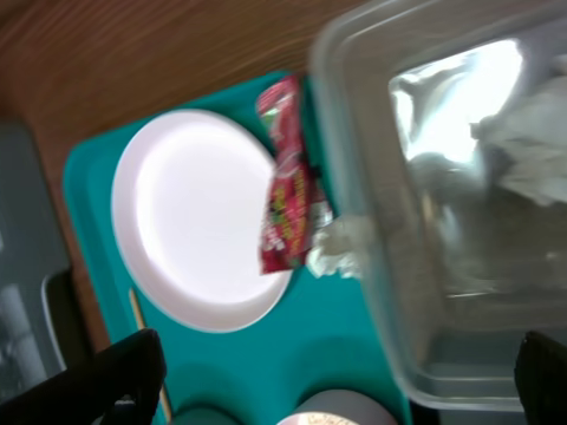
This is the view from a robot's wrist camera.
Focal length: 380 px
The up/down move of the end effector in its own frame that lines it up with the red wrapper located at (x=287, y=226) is 45 mm down.
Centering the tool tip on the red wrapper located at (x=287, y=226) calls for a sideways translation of 35 mm to the left.
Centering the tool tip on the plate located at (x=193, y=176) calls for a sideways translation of 124 mm to the left.
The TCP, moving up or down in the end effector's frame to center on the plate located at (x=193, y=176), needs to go 36 mm down.
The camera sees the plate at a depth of 322 mm.
